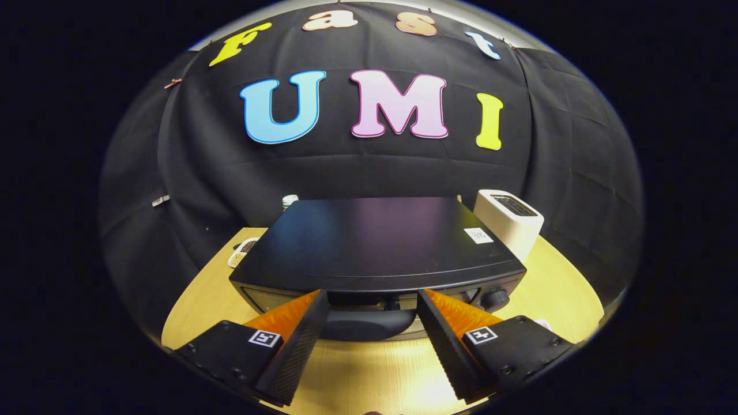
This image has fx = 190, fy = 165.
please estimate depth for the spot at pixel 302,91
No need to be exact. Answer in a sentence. It's roughly 49cm from the lens.
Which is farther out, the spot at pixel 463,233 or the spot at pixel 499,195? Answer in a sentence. The more distant is the spot at pixel 499,195.
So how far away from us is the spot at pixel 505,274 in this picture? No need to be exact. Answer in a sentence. That's 15cm.
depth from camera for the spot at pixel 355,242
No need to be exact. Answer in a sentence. The depth is 21cm.
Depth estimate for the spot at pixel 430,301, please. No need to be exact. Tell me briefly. About 12cm from the camera.
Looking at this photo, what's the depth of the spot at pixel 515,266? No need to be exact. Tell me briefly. Estimated at 15cm.
